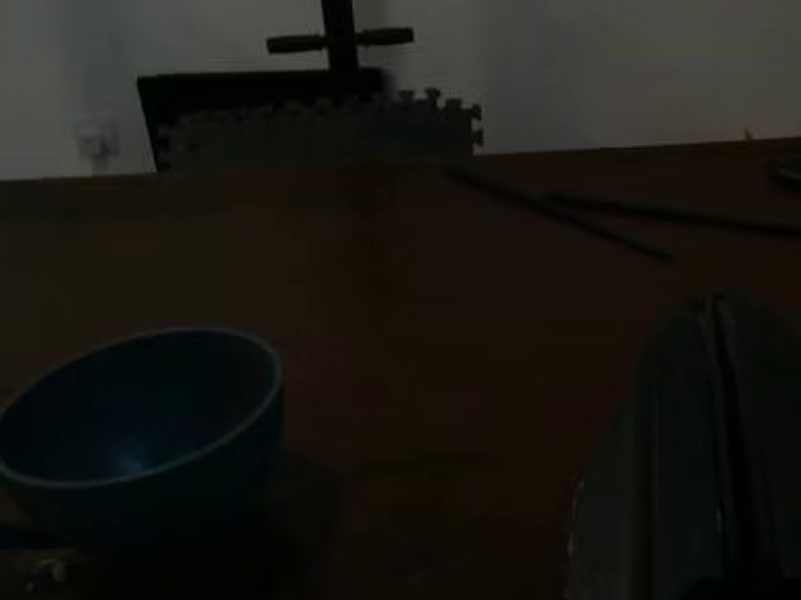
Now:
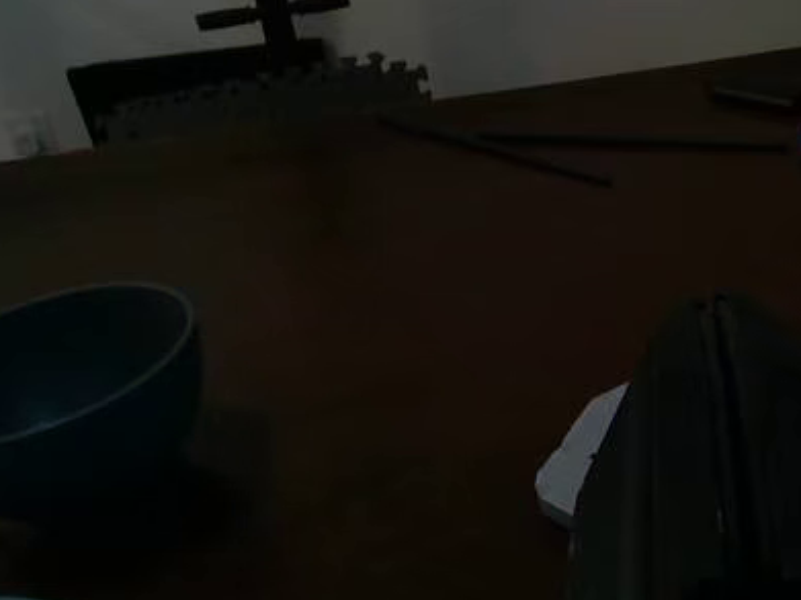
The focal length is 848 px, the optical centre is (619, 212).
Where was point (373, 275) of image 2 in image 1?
[438, 332]
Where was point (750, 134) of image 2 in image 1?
out of view
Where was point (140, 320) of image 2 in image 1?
[226, 366]
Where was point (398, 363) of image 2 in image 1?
[461, 428]
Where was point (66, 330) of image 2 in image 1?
[156, 370]
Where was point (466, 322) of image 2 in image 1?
[528, 392]
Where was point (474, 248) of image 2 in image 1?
[537, 315]
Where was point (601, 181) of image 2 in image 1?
[663, 256]
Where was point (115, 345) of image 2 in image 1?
[200, 388]
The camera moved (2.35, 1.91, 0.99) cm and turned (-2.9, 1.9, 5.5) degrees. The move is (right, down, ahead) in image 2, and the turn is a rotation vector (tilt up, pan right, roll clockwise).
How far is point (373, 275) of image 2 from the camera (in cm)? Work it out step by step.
In image 1: (438, 332)
Lens distortion: small
Corrected for the turn = (438, 332) rotated by (2.9, -1.9, -5.5) degrees = (420, 307)
Parallax in x = 420 - 373 = 47 px
Pixels from centre = 420 - 619 = -199 px
Depth = (focal length * move right - pixels from centre * move ahead) / parallax = (848 * 2.35 - (-199) * 0.99) / 47 = (1992.8 - (-197.01)) / 47 = 2189.81 / 47 = 46.6 cm
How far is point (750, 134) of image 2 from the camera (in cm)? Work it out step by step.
In image 1: out of view, so can't triangulate
Depth ≈ 60.5 cm
